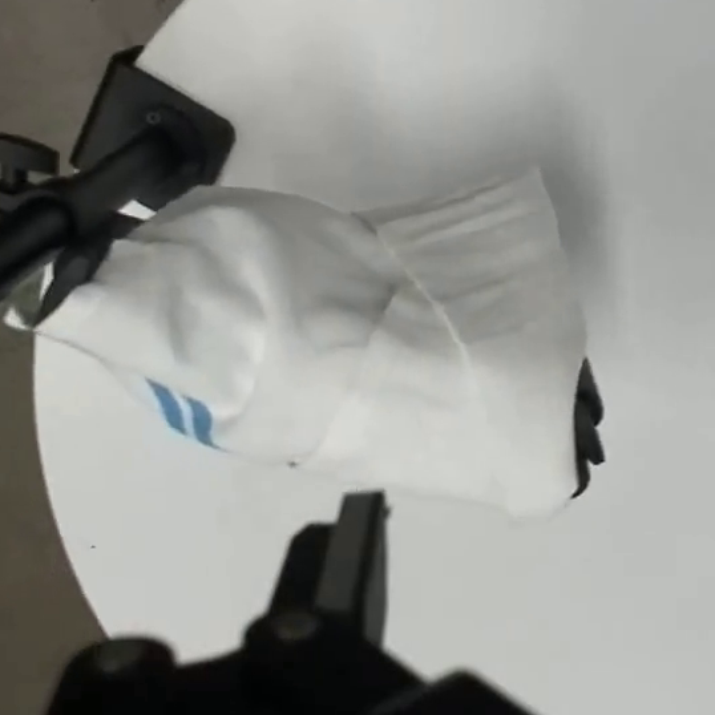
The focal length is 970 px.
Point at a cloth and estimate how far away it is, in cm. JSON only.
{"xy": [358, 339], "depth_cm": 41.6}
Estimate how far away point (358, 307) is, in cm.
42.6
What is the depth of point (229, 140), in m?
0.626
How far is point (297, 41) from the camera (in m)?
0.602
